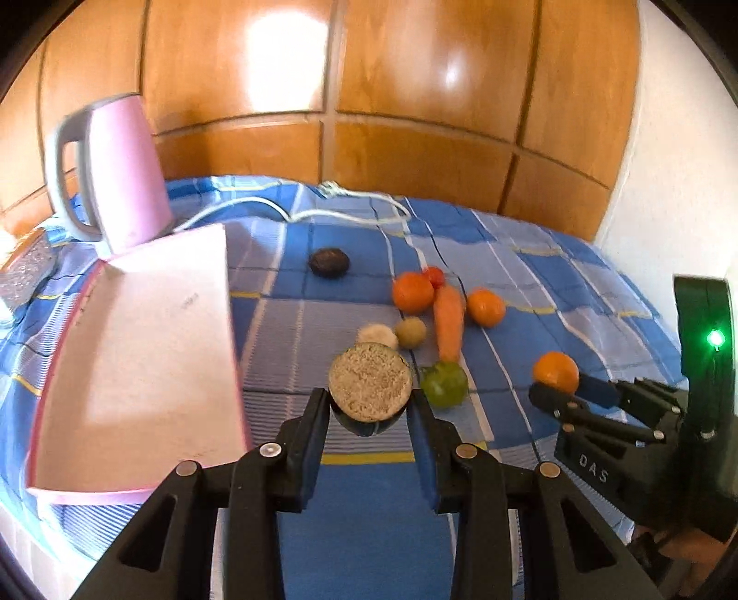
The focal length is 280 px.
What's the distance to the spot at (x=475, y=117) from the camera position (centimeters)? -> Approximately 41.4cm
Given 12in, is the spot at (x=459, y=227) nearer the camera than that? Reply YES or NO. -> NO
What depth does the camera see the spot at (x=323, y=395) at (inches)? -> Approximately 4.3in
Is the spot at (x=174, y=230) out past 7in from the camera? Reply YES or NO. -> YES
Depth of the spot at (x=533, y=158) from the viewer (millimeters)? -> Approximately 468mm
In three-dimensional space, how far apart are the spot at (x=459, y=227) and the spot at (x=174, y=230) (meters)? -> Approximately 0.461m
